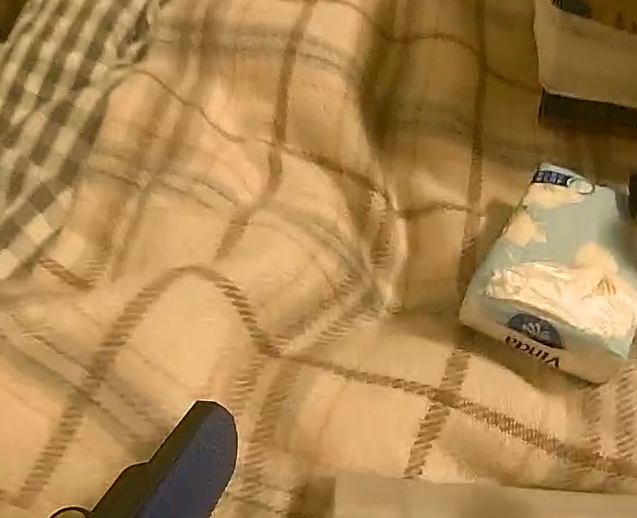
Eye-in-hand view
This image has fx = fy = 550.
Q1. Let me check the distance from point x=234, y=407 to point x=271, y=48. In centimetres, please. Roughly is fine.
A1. 15 centimetres

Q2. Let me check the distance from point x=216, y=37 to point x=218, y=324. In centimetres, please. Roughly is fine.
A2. 14 centimetres

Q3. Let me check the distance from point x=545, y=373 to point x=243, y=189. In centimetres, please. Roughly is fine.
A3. 12 centimetres

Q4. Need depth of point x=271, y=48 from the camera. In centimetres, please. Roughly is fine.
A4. 22 centimetres

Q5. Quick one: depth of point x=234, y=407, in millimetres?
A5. 149 millimetres

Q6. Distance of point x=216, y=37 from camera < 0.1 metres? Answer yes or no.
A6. no

